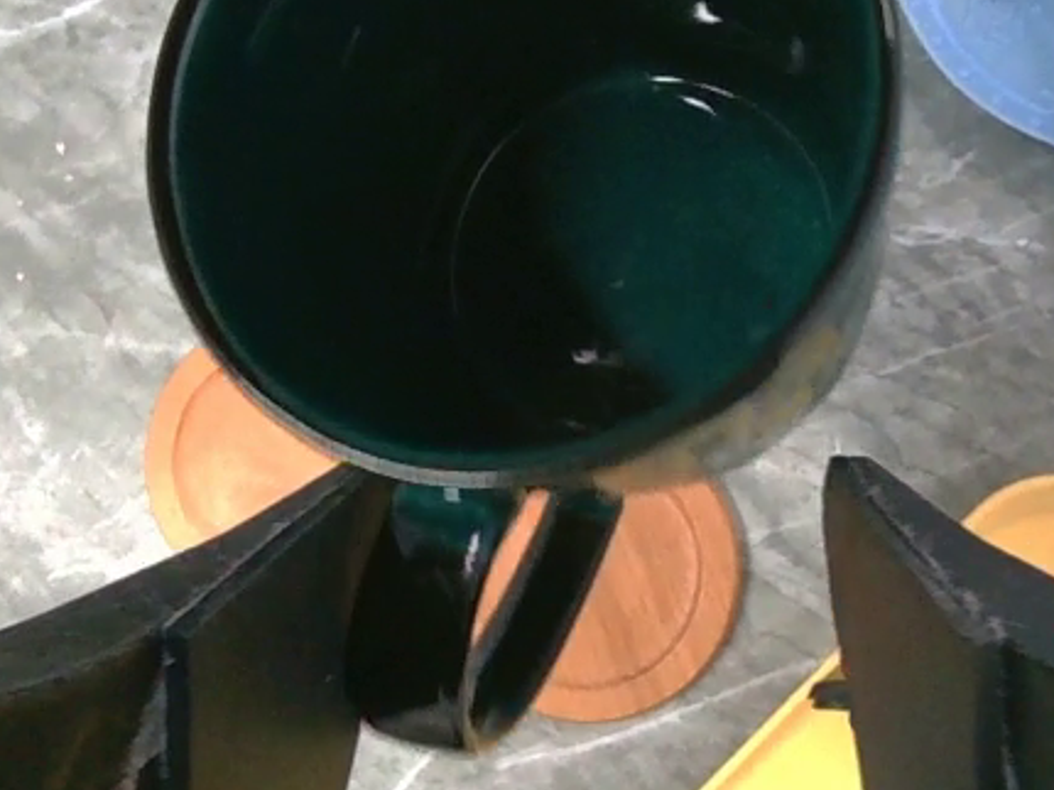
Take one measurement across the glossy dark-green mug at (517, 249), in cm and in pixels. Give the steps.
True size: about 8.0 cm
Opposite edges: (232, 375), (895, 85)
Size in pixels = sqrt((895 - 232)^2 + (375 - 85)^2) = 724 px
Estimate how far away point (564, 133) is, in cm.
18.5
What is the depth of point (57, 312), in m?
0.347
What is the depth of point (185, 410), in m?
0.332
